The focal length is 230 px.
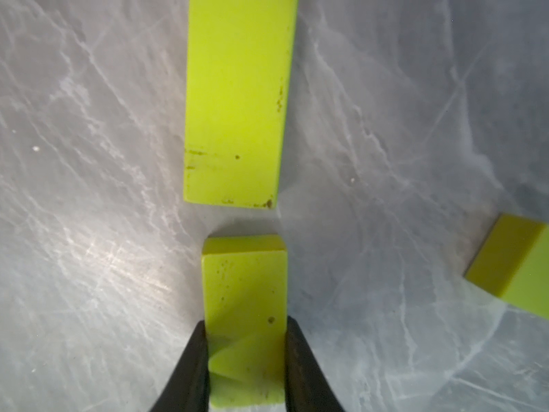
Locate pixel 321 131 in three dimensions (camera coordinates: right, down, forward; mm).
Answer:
(17, -26, 88)

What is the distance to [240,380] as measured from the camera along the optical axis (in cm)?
8.6

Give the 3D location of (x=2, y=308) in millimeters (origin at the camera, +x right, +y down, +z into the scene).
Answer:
(-109, 38, 81)

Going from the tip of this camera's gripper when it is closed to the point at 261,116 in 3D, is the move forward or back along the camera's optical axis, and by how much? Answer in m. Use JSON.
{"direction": "back", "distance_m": 0.027}

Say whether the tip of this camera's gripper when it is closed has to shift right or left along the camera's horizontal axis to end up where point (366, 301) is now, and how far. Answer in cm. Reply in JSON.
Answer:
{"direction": "right", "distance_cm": 5.0}

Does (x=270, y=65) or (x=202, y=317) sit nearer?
(x=270, y=65)

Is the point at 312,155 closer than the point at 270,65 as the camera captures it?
No

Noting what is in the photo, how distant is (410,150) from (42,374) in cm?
17.6

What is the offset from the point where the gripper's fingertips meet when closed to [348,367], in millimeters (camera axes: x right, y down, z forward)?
(44, 21, 18)

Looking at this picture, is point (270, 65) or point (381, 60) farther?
point (381, 60)

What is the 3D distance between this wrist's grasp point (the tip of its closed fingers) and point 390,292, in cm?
6.3

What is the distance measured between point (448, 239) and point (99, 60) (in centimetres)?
14.9

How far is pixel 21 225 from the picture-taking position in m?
0.076

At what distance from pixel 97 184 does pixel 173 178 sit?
28mm

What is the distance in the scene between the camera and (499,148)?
0.102 m

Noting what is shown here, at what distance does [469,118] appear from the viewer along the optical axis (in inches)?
3.82

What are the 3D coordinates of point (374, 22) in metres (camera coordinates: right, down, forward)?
(0.035, -0.060, 0.084)

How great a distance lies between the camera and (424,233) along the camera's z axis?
0.342 feet

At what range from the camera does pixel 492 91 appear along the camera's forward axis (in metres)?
0.096

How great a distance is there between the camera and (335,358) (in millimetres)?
111

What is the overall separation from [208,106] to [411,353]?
0.134 m

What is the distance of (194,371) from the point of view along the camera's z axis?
2.64 inches

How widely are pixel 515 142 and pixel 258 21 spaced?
110mm

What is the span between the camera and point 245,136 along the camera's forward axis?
0.069m

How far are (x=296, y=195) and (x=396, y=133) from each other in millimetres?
44
